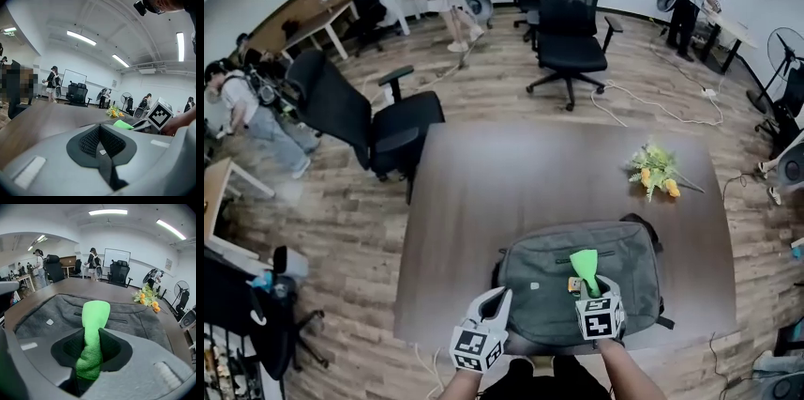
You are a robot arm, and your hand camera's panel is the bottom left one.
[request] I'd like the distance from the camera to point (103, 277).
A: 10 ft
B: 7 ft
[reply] A: 10 ft
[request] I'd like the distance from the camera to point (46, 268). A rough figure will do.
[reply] 2 ft
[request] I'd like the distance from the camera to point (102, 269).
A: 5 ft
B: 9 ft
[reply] B: 9 ft
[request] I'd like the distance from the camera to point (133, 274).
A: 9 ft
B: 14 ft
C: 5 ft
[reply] A: 9 ft
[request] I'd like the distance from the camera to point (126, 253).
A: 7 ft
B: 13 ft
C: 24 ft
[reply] A: 7 ft
